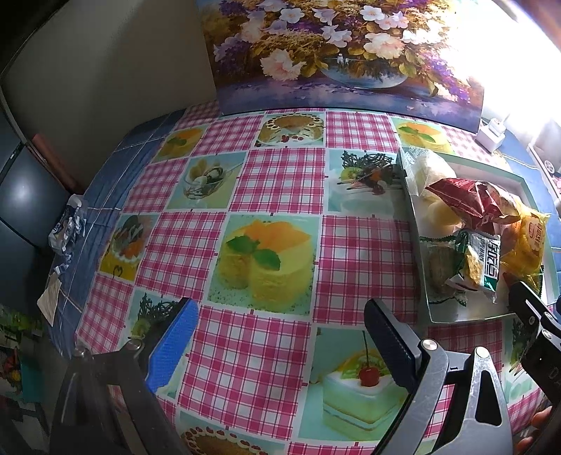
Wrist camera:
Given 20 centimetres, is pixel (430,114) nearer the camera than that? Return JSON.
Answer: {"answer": false}
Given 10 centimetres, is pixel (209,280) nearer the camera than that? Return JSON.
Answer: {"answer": false}
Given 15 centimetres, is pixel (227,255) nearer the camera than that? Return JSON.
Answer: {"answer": false}
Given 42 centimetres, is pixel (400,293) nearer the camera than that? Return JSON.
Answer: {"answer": true}
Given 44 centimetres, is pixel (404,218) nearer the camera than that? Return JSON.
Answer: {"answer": true}
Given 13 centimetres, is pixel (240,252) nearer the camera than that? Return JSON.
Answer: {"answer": false}
